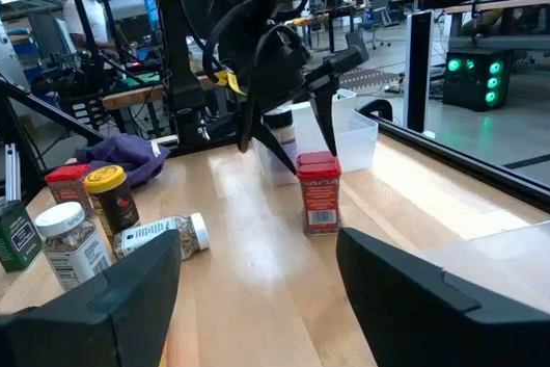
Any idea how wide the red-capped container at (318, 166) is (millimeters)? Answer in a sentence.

A grasp on the red-capped container at (318, 166) requires a jaw opening of about 39 millimeters.

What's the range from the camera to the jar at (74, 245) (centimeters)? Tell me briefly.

The jar at (74, 245) is at a depth of 33.6 centimeters.

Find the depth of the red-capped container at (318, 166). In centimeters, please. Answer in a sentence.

Looking through the camera, the red-capped container at (318, 166) is about 38.2 centimeters away.

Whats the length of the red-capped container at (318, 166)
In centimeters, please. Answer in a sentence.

The estimated length of the red-capped container at (318, 166) is 10.1 centimeters.

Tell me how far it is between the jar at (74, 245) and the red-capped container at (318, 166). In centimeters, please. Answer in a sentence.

In the real scene, the jar at (74, 245) and the red-capped container at (318, 166) are separated by 27.4 centimeters, point to point.

